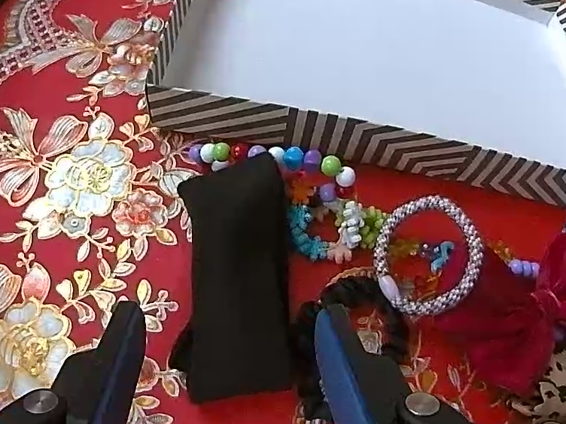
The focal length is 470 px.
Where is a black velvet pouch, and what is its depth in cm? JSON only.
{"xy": [232, 347], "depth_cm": 18.5}
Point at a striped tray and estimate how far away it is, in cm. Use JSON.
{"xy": [562, 151], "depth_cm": 26.9}
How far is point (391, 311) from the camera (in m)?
0.20
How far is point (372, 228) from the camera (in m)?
0.23
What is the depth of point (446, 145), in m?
0.23
